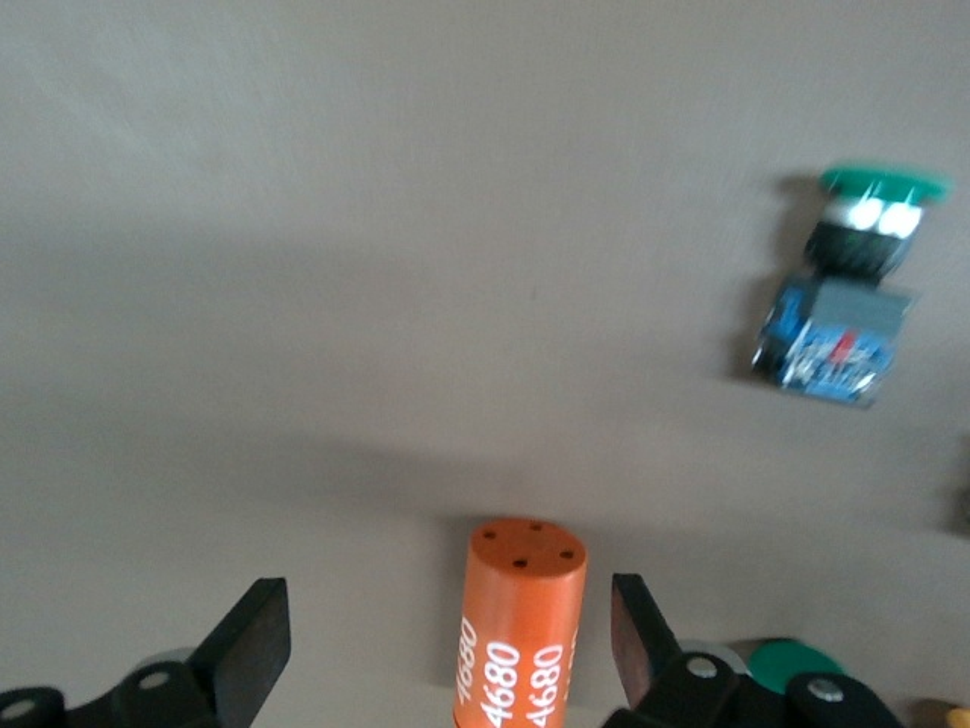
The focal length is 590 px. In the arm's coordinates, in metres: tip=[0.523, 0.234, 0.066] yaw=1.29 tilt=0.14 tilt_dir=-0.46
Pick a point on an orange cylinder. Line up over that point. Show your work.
Orange cylinder: pixel (526, 564)
Going straight down, the gripper lands at: (468, 483)
Offset right in the picture ~ 0.022 m
Offset up in the picture ~ -0.018 m
Picture right, in the arm's axes = (cos(yaw), sin(yaw)) = (cos(1.29), sin(1.29)) = (0.277, 0.961)
Picture up, in the arm's axes = (-sin(yaw), cos(yaw)) = (-0.961, 0.277)
Move = offset right * picture right + offset up * picture up = 0.022 * (0.277, 0.961) + (-0.018) * (-0.961, 0.277) = (0.023, 0.016) m
New position = tip + move = (0.523, 0.234) + (0.023, 0.016) = (0.546, 0.250) m
Length of the move = sqrt(0.023**2 + 0.016**2) = 0.028 m
Lined up before moving (within 0.02 m)? 0.028 >= 0.02, so no
